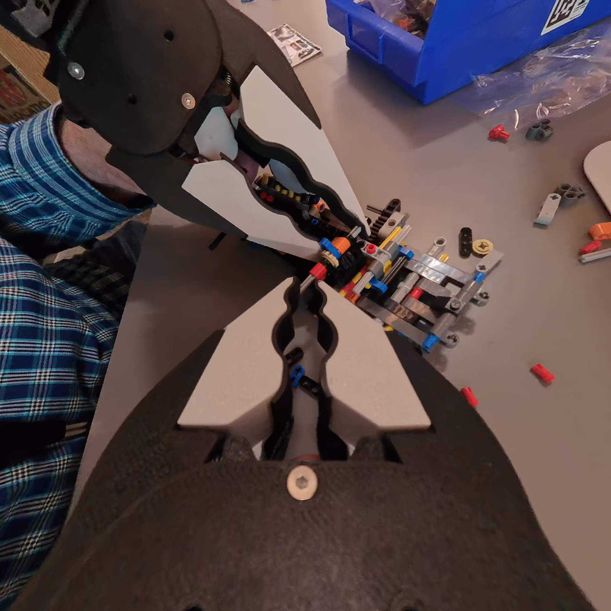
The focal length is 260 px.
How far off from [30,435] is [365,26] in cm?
45.3

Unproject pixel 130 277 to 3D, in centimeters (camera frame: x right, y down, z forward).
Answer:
(-24.6, -3.9, 36.0)

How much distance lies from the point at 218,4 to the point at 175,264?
0.189 meters

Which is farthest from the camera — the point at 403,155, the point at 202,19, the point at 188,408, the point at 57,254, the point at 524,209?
the point at 57,254

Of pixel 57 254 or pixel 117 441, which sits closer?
pixel 117 441

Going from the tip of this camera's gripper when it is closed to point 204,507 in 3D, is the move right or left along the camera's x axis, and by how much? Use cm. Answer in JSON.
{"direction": "left", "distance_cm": 1.9}

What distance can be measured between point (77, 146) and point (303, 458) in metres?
0.247

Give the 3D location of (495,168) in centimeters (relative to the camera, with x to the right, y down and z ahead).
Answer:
(15.6, -11.2, 21.1)

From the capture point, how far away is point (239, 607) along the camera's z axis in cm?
3.6

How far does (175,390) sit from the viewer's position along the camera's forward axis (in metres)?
0.072

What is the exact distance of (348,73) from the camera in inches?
12.73

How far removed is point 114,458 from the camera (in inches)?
2.23

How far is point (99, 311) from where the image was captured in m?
0.253

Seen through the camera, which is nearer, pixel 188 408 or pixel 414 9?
pixel 188 408

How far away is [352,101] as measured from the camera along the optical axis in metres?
0.295

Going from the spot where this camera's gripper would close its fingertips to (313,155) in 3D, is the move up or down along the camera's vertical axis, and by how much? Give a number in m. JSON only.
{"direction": "up", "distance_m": 0.066}

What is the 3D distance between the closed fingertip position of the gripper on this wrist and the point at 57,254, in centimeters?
42.2

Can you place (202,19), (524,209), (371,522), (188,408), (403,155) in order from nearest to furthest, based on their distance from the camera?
(371,522)
(188,408)
(202,19)
(524,209)
(403,155)

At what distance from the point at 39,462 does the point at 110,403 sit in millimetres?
47

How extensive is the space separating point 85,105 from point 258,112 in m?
0.074

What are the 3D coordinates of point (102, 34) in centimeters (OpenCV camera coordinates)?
(-8.2, -11.0, 10.4)

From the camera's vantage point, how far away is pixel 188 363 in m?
0.080

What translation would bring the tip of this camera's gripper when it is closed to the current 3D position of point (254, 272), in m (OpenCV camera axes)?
(-0.045, -0.014, 0.071)

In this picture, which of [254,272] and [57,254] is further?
[57,254]

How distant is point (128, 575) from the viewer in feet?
0.127

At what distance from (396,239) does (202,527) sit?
0.166m

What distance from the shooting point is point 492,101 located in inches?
9.37
